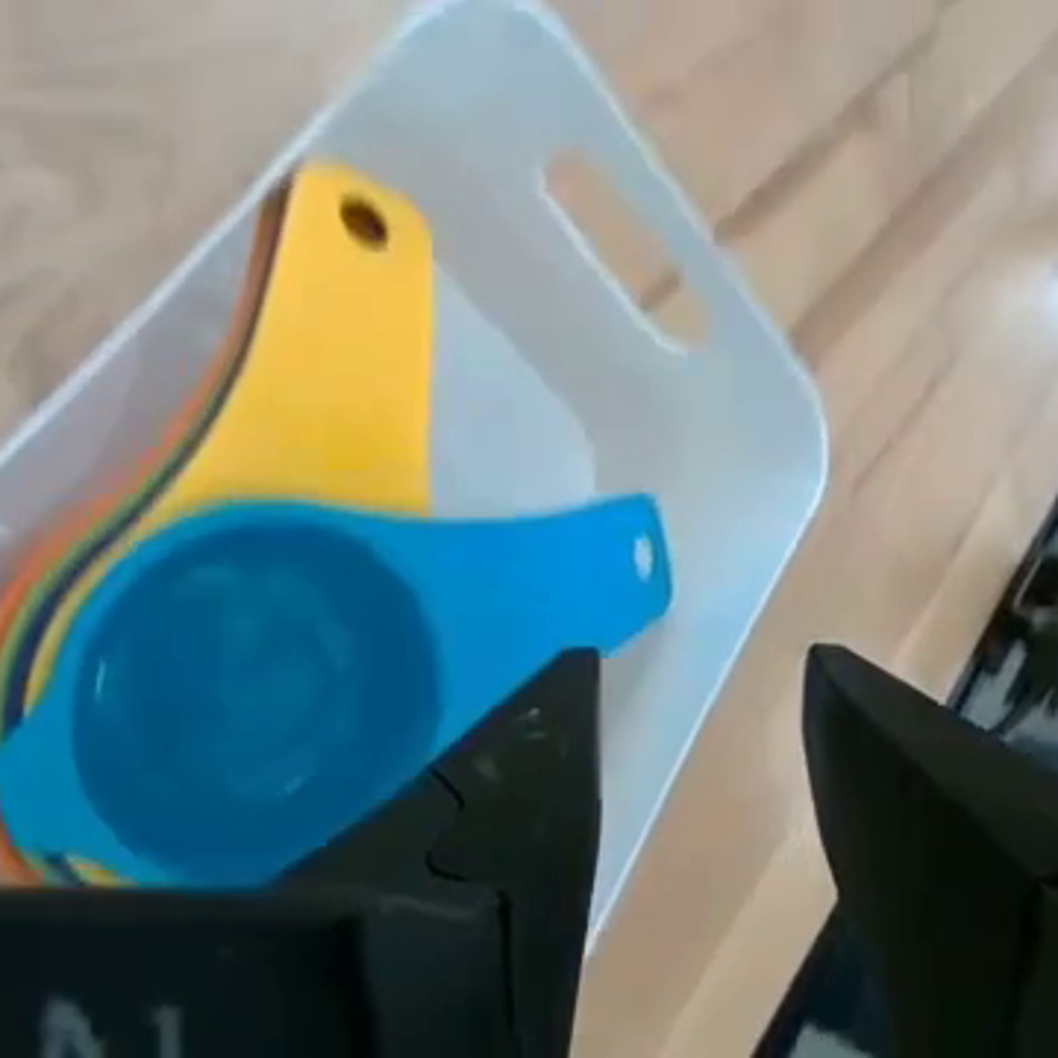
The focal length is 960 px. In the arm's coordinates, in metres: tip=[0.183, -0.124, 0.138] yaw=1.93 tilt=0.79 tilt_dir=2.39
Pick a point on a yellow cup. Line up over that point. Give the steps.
Yellow cup: pixel (351, 351)
Spot straight below the gripper: (369, 636)
Gap right in the picture ≈ -0.001 m
Gap up in the picture ≈ 0.052 m
Picture right, in the arm's axes = (cos(yaw), sin(yaw)) = (cos(1.93), sin(1.93)) = (-0.352, 0.936)
Picture up, in the arm's axes = (-sin(yaw), cos(yaw)) = (-0.936, -0.352)
Move = gap right × picture right + gap up × picture up = -0.001 × (-0.352, 0.936) + 0.052 × (-0.936, -0.352) = (-0.048, -0.019) m
Target = tip + move = (0.183, -0.124) + (-0.048, -0.019) = (0.135, -0.143) m
Distance to move = √((-0.048)² + (-0.019)²) = 0.052 m
Lined up before moving (within 0.02 m)? 0.052 ≥ 0.02, so no
